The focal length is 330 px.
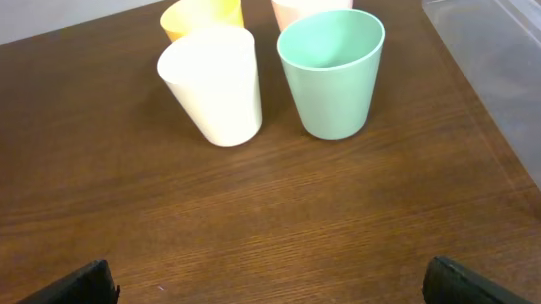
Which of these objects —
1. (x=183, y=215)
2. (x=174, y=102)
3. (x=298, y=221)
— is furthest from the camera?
(x=174, y=102)

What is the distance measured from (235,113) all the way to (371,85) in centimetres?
10.8

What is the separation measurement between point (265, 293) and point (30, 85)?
1.492ft

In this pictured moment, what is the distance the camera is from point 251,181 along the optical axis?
272 mm

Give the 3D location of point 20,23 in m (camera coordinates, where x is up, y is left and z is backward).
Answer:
(0.218, 0.424, -0.555)

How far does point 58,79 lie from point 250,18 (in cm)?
28.1

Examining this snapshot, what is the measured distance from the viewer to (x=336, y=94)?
230 millimetres

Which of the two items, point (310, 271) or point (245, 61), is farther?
point (245, 61)

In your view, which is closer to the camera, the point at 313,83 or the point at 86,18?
the point at 313,83

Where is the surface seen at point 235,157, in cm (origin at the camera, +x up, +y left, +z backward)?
(-0.5, 3.1, -29.3)

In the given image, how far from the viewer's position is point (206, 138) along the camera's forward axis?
0.32m

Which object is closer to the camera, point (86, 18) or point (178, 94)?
point (178, 94)

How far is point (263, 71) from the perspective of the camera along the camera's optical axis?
1.210ft

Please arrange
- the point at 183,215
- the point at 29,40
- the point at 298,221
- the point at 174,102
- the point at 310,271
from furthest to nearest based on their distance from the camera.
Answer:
the point at 29,40 → the point at 174,102 → the point at 183,215 → the point at 298,221 → the point at 310,271

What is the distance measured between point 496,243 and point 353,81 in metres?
0.14

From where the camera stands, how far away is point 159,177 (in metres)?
0.29

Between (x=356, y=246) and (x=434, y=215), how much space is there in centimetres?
5.9

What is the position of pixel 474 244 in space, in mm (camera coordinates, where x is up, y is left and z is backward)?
(-59, -131, -204)

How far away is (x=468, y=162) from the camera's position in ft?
0.80

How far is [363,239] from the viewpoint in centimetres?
22.1

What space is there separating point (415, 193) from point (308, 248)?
88mm

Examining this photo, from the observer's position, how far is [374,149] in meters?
0.27

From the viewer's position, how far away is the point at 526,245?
0.647ft
